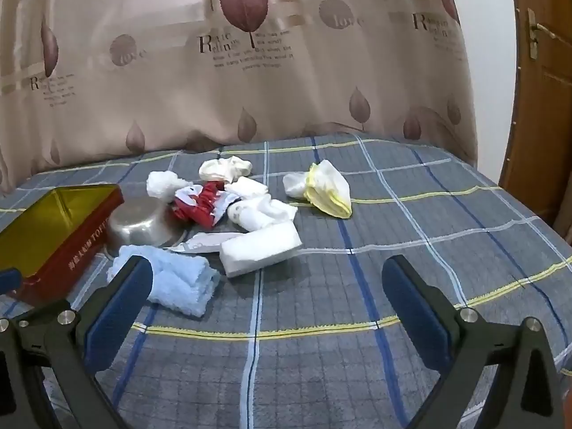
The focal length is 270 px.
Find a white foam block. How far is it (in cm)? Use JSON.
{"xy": [263, 248], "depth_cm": 23.1}
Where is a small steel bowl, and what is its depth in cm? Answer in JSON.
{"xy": [144, 220], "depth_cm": 31.6}
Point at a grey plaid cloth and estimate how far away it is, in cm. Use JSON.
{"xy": [299, 356], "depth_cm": 17.6}
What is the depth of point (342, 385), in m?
0.15
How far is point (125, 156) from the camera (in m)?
0.64
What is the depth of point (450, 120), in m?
0.56
